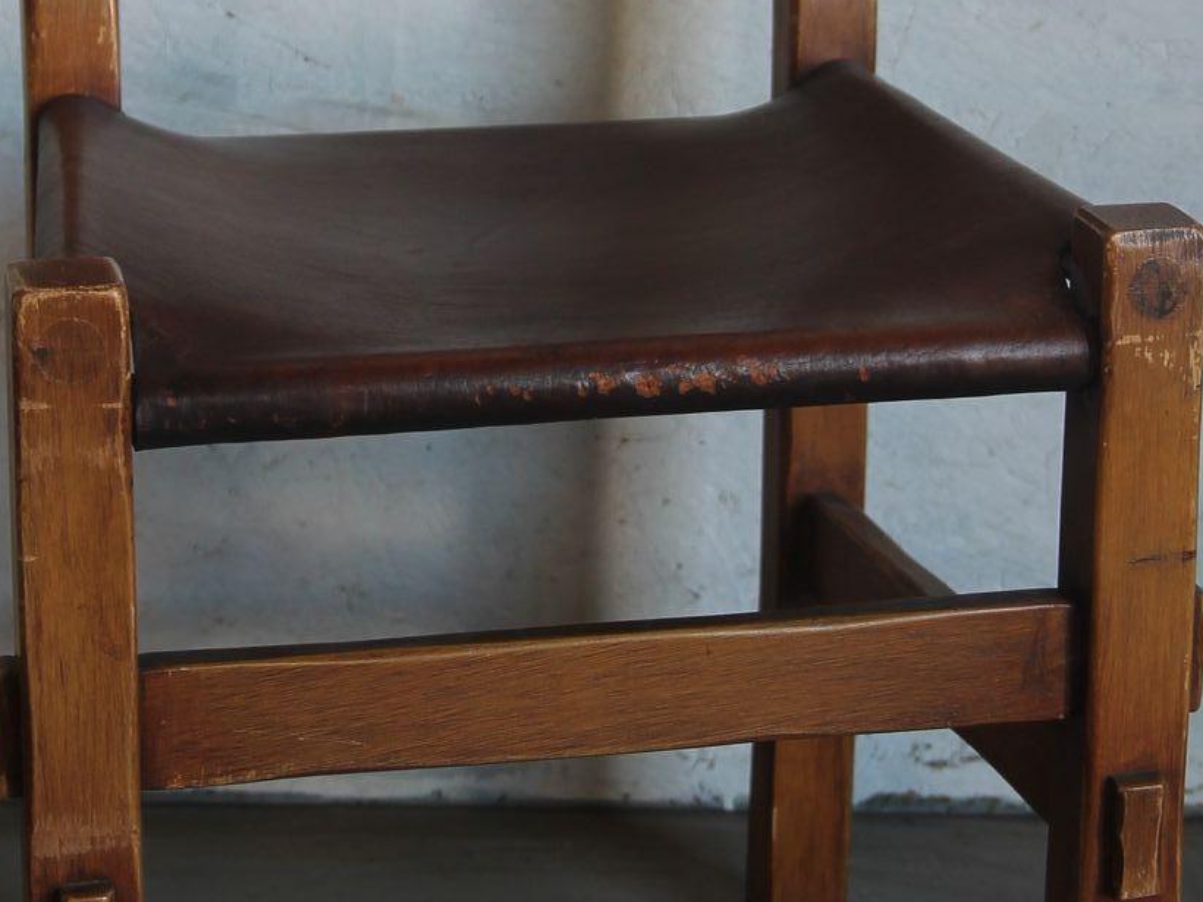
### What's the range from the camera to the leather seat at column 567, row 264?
1.58 metres.

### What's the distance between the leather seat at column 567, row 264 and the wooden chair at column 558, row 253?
0.02 metres.

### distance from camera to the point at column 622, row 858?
2.01 metres.

